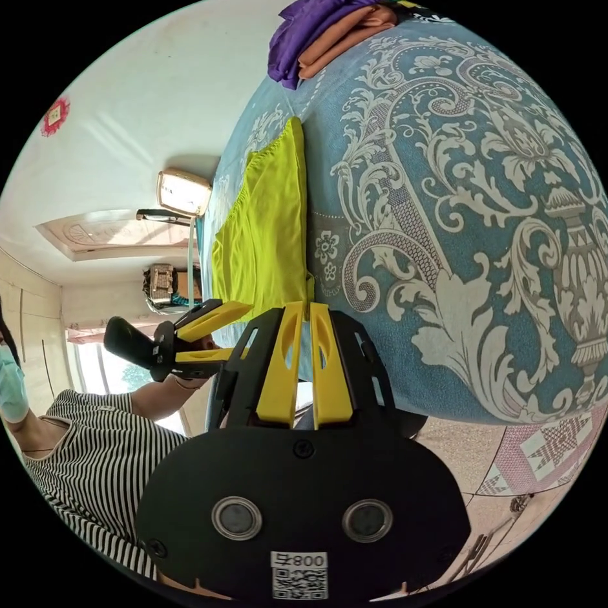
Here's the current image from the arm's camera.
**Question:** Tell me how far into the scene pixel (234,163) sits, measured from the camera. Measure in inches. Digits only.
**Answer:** 25.1

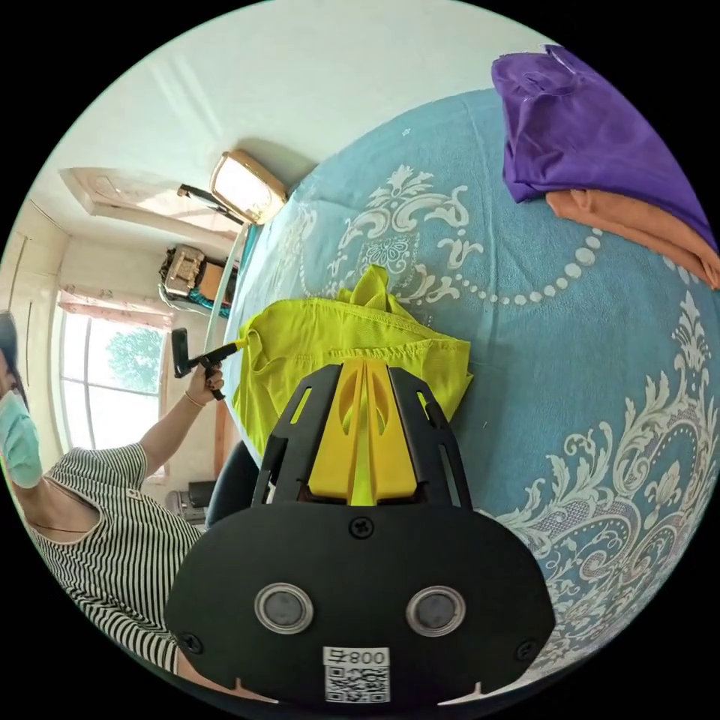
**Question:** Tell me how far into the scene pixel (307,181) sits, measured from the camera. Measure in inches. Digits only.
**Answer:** 26.8

